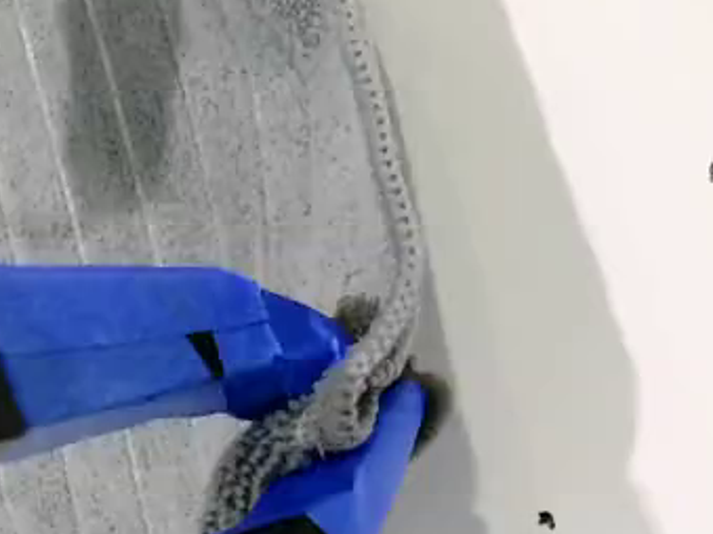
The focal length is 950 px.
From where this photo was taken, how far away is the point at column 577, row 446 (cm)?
18.0 cm
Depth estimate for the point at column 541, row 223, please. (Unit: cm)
17.5 cm
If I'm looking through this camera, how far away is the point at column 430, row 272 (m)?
0.187 m
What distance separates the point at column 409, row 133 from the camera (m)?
0.187 m
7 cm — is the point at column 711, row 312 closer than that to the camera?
no
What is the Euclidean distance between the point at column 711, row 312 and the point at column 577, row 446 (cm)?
3.9 cm
